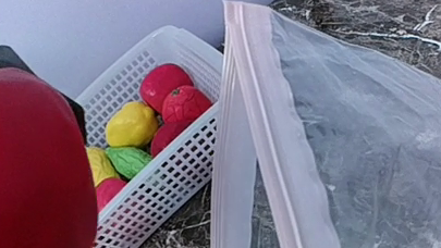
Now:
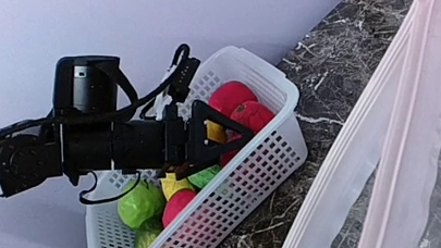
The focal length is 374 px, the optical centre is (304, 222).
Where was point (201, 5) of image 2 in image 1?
out of view
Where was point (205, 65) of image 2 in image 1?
[140, 45]
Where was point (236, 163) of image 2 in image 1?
[170, 153]
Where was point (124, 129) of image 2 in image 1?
moved
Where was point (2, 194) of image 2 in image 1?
moved
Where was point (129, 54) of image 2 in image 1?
[61, 28]
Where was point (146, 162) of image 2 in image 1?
moved
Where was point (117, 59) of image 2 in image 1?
moved
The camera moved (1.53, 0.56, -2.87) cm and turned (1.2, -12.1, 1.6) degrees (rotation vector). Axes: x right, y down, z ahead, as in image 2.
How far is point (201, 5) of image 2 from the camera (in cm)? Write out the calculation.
In image 1: out of view, so can't triangulate
Estimated depth ≈ 54.1 cm
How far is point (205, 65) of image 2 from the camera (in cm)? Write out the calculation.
In image 1: (140, 45)
Lens distortion: too large to triangulate
Estimated depth ≈ 53.4 cm
